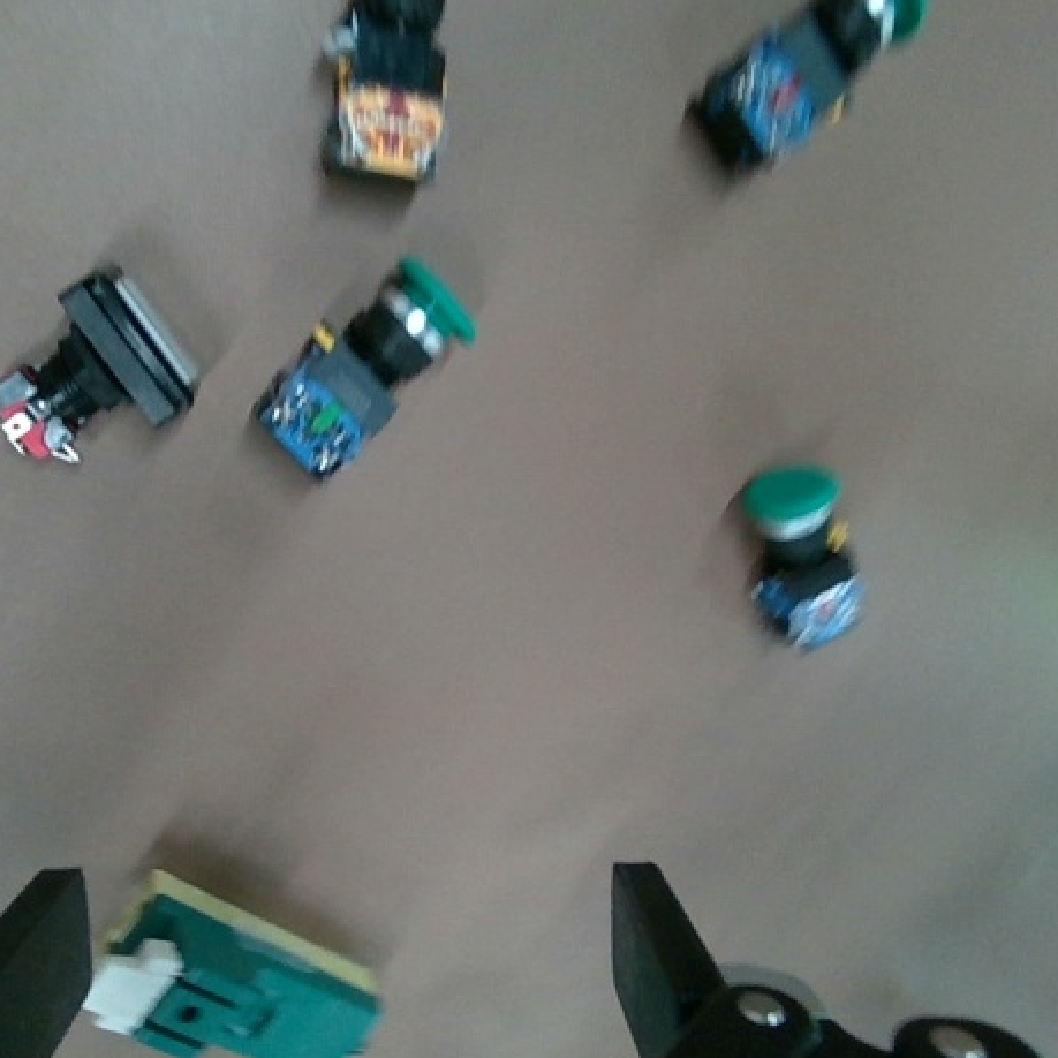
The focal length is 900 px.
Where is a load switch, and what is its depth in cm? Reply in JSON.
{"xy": [245, 1003], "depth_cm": 36.5}
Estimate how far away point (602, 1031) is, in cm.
47.5
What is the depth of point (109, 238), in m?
0.295
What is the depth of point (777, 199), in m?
0.355
